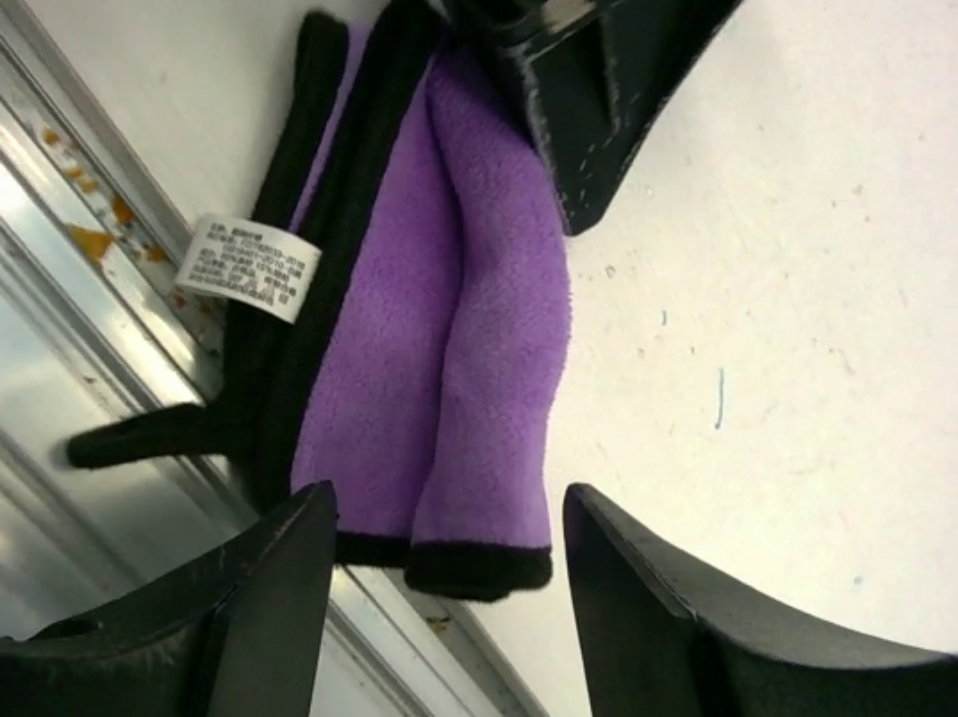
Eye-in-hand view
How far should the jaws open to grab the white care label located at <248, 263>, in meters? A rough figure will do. 0.02 meters
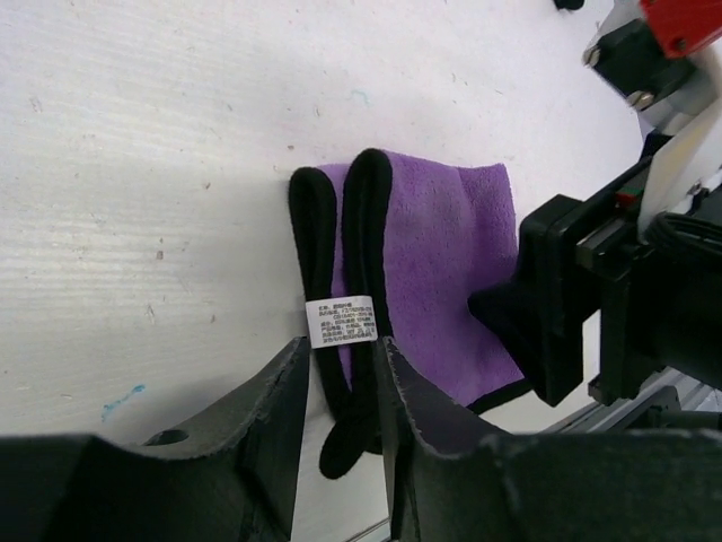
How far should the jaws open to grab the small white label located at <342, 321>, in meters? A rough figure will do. 0.02 meters
